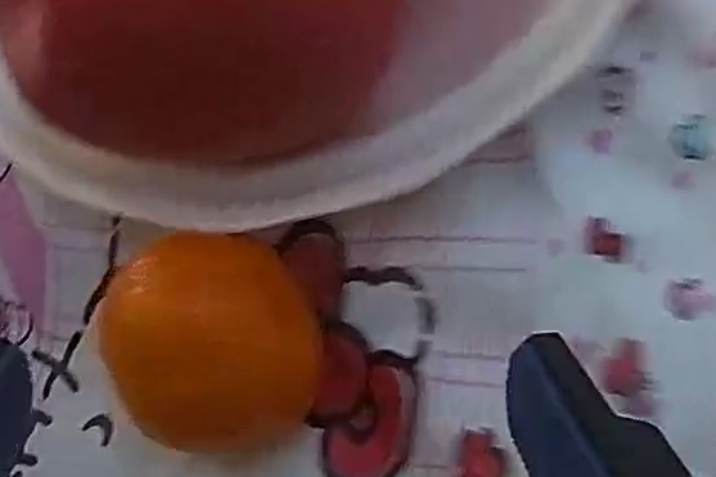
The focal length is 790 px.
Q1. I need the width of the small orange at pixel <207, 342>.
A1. About 4.0 cm across.

